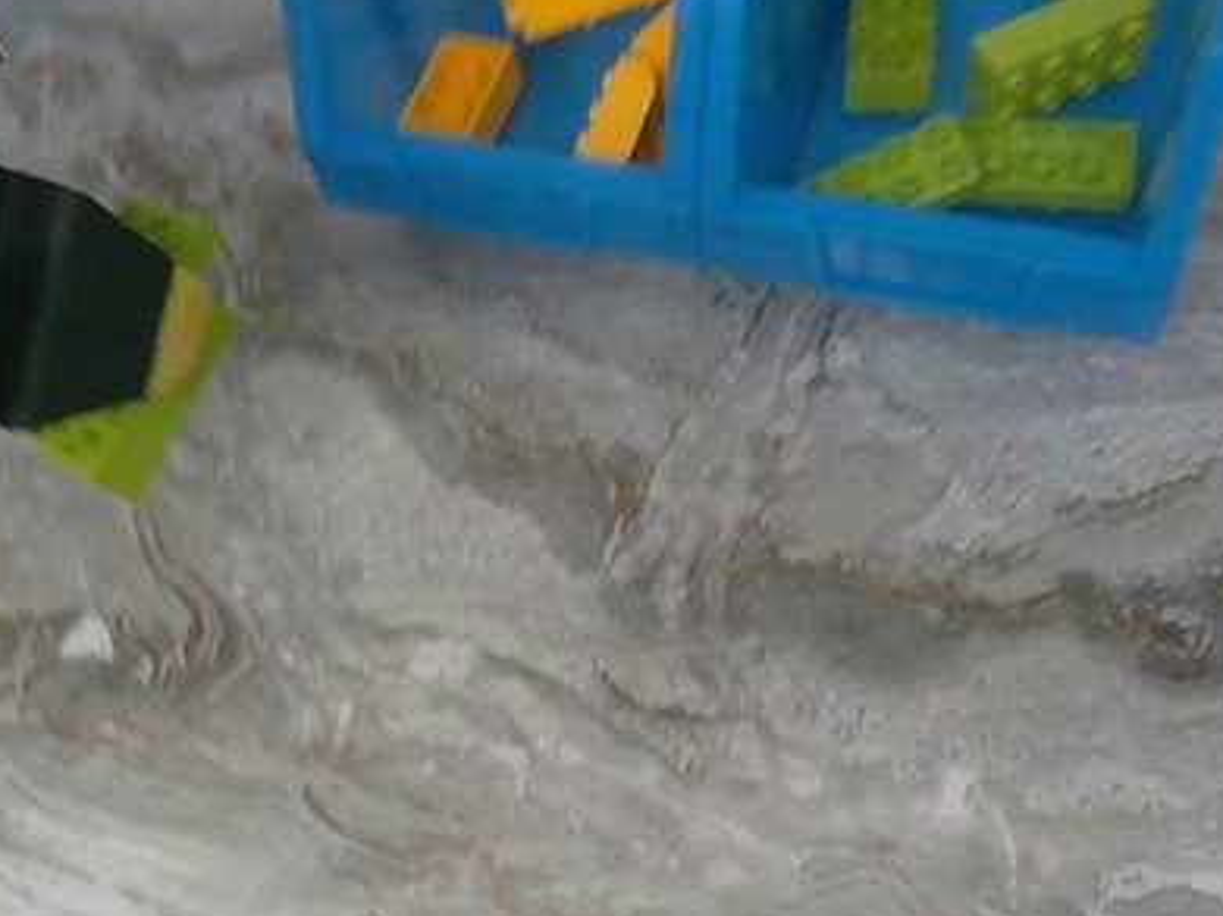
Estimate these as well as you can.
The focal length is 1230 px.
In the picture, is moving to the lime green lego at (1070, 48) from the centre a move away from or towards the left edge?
Away from
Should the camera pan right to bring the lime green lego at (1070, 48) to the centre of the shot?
Yes
